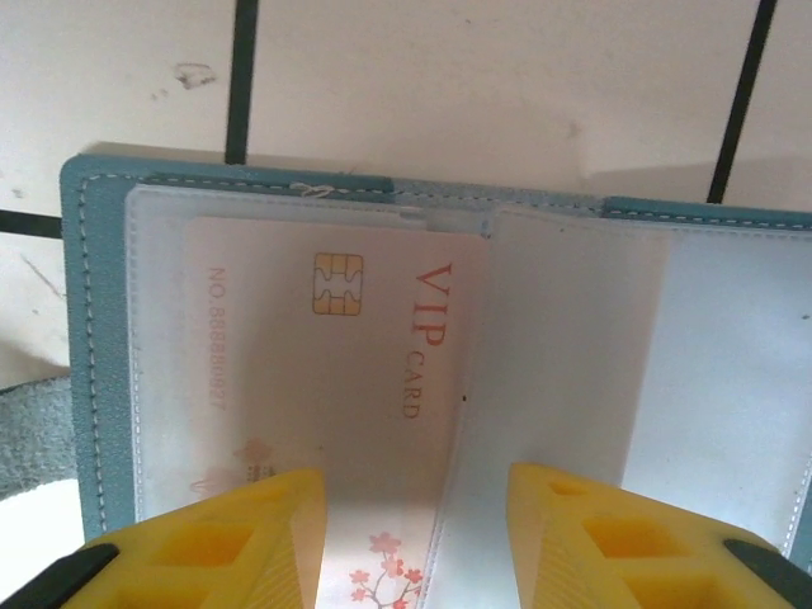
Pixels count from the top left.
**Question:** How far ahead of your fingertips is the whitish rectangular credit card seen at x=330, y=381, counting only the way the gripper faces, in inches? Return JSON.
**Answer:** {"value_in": 0.4}

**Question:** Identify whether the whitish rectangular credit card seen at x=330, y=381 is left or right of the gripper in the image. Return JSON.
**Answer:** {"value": "left"}

